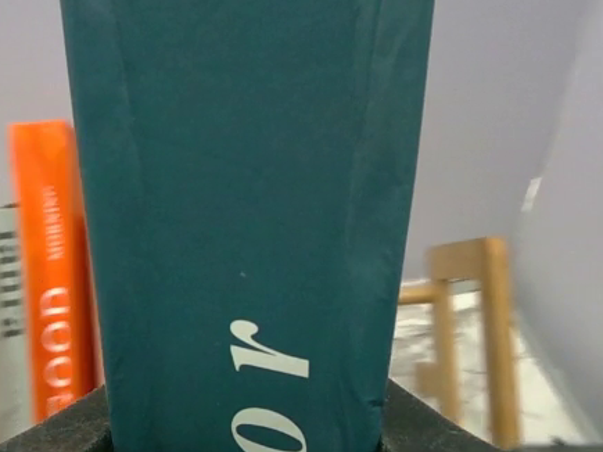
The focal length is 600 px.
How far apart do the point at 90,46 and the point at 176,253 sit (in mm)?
27

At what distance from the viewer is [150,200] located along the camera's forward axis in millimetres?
76

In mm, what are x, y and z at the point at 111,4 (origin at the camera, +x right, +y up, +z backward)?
(-22, 25, -70)

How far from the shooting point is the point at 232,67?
7.2cm

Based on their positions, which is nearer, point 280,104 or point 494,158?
point 280,104

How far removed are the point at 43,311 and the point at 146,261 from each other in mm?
298

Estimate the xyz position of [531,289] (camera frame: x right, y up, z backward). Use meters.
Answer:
(0.261, -0.072, -0.687)

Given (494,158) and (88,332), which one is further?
(494,158)

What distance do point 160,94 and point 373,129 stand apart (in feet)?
0.09

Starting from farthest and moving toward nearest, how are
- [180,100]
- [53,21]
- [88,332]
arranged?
1. [53,21]
2. [88,332]
3. [180,100]

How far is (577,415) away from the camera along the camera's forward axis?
1.993 feet

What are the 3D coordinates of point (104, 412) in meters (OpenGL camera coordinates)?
(-0.030, -0.028, -0.089)

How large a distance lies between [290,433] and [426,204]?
1.994 ft

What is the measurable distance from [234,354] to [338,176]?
0.091 ft

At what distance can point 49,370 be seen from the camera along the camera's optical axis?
0.34 meters

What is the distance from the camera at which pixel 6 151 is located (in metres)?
0.51

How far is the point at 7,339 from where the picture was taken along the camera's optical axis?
357 mm

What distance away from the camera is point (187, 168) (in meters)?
0.07

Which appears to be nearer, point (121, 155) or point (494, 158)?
point (121, 155)

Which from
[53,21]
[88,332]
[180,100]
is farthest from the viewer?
[53,21]

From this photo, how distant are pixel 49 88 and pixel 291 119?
471 millimetres

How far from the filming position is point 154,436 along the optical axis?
8.4 centimetres

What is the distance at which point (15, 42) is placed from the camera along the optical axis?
0.46 meters
